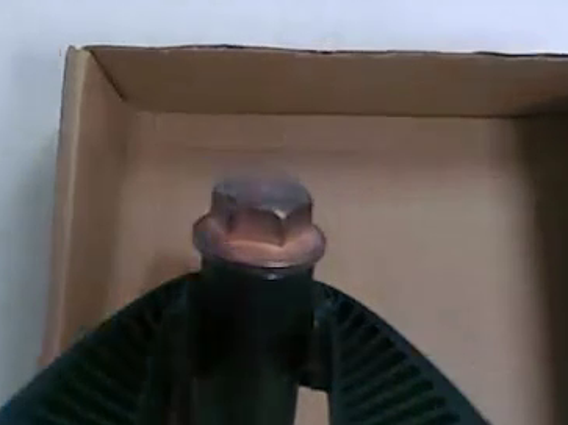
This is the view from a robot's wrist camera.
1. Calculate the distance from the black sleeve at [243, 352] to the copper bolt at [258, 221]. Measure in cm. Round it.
It comes to 2 cm.
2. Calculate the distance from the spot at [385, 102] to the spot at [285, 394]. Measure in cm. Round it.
It comes to 10 cm.
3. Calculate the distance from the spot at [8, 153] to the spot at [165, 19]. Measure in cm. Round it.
It comes to 6 cm.
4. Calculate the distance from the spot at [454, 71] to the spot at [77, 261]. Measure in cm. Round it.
It comes to 10 cm.
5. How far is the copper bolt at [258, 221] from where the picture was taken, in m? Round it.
Looks like 0.11 m.
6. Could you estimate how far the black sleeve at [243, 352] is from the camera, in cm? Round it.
Close to 12 cm.
